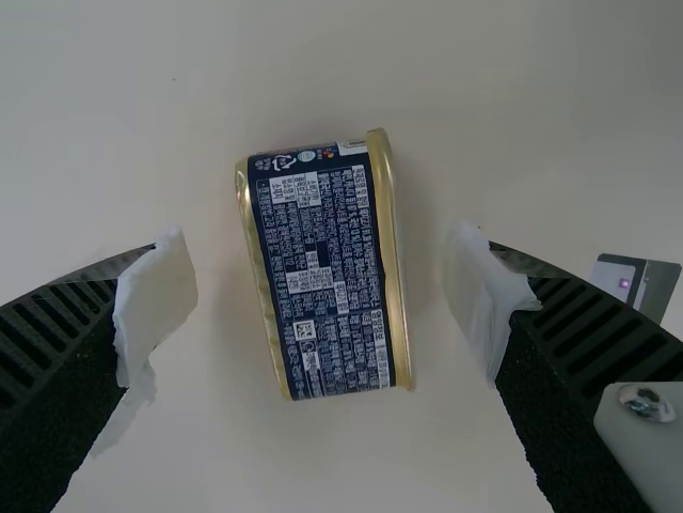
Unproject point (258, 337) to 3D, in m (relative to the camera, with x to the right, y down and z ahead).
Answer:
(-0.040, 0.038, 0.199)

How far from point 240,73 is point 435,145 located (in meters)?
0.087

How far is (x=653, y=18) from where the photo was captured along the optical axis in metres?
0.182

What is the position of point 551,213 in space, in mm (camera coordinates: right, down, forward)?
(100, -21, 201)

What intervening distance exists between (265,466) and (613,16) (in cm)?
26.8

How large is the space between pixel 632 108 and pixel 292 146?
0.157m

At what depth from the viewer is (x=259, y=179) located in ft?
0.431

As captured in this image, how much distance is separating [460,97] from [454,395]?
149 millimetres

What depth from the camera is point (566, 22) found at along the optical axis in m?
0.177

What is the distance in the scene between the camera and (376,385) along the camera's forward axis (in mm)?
153

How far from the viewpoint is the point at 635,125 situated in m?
0.194

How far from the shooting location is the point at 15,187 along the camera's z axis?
0.167 meters

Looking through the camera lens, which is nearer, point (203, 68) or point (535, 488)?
point (203, 68)

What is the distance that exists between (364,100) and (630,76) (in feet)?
0.402

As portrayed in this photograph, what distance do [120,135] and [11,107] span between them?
0.130ft

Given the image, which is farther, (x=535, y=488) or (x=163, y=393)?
(x=535, y=488)

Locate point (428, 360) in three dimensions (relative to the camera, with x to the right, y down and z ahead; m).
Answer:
(0.044, 0.053, 0.214)

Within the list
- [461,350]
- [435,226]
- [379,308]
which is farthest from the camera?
[461,350]

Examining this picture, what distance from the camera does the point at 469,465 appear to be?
0.236 m

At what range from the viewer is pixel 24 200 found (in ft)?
0.553

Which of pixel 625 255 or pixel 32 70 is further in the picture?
pixel 625 255

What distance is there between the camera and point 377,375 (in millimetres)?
152

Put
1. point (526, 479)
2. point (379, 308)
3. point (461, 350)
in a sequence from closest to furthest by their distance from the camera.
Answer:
point (379, 308) → point (461, 350) → point (526, 479)
